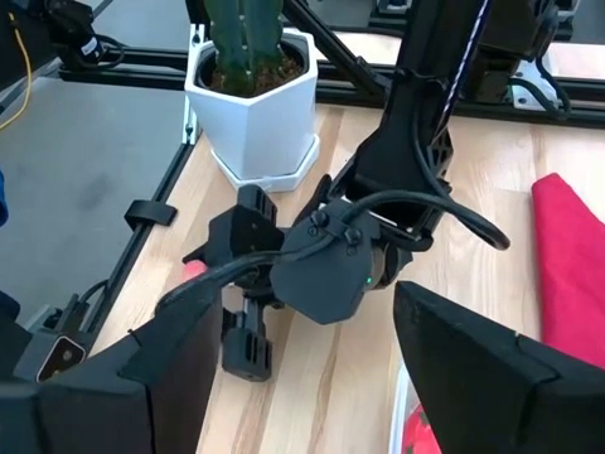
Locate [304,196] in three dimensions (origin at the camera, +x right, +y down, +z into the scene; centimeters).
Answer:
(0.1, -3.6, 48.1)

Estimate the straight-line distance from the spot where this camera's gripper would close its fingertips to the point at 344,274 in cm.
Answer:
14.2

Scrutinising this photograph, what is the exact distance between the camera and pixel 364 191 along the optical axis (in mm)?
314

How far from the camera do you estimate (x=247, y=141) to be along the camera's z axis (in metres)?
0.41

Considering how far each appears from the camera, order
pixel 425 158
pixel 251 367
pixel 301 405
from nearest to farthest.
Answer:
1. pixel 425 158
2. pixel 251 367
3. pixel 301 405

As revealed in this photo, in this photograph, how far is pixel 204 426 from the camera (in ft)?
1.11

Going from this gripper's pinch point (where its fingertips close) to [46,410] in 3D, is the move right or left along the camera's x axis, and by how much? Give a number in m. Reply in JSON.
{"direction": "left", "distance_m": 0.024}

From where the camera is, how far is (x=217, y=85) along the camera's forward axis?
0.41 metres

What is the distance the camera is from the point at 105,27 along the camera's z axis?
2.39 meters

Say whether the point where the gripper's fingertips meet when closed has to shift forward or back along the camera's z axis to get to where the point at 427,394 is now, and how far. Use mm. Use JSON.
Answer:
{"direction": "back", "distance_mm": 20}

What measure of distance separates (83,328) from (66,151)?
161.5cm

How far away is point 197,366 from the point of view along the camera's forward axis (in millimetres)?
80

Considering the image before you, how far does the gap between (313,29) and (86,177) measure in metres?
1.46

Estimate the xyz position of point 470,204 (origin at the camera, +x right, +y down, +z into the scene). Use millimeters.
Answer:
(184, -24, 467)

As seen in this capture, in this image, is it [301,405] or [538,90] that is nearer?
[301,405]

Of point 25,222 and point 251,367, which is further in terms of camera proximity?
point 25,222

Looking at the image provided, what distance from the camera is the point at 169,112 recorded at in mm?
1837

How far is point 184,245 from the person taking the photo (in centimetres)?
44.8

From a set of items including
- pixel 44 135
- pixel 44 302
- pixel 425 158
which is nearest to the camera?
pixel 425 158

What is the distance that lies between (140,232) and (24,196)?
1469mm

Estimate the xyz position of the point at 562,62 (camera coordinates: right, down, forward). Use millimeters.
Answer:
(358, -228, 593)

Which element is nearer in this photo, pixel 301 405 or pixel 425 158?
pixel 425 158

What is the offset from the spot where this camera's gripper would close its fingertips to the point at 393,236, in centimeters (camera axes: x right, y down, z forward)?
(6.1, -1.3, 17.8)

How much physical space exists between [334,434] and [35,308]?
1313mm

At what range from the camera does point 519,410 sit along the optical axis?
0.06 m

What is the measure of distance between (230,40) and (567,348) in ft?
1.31

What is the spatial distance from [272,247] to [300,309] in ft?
0.29
